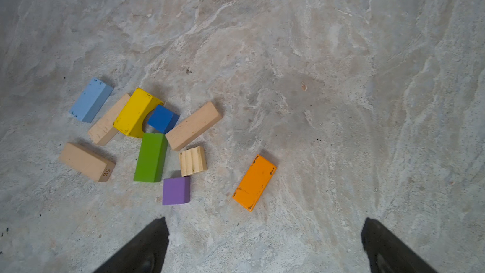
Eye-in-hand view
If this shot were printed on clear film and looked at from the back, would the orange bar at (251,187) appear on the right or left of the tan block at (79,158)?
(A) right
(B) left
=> B
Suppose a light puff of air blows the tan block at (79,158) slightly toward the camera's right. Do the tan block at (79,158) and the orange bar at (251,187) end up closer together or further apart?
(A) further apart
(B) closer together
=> B
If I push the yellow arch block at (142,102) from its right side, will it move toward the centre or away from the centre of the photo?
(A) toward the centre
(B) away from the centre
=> B
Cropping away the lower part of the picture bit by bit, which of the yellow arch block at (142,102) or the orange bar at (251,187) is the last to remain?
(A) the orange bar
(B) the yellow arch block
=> B
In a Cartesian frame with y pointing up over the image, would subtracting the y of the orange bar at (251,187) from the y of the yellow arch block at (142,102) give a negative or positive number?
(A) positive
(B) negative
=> A
